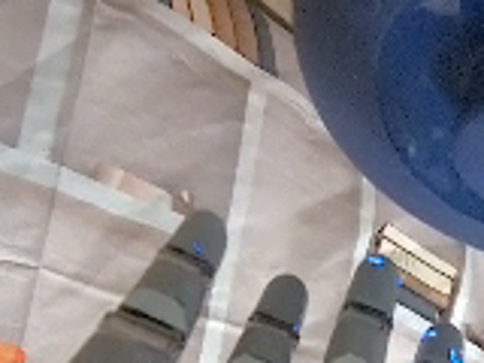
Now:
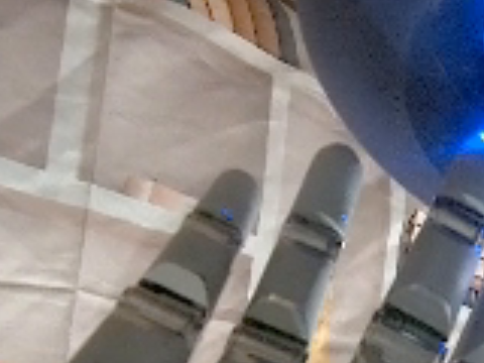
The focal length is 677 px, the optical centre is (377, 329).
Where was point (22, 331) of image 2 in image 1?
out of view
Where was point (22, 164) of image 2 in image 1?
out of view
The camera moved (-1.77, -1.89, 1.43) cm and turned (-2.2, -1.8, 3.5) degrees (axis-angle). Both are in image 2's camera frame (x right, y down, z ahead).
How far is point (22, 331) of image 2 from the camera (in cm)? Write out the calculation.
In image 1: out of view, so can't triangulate
Depth ≈ 43.4 cm
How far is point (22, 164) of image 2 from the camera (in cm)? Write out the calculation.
In image 1: out of view, so can't triangulate
Depth ≈ 43.7 cm
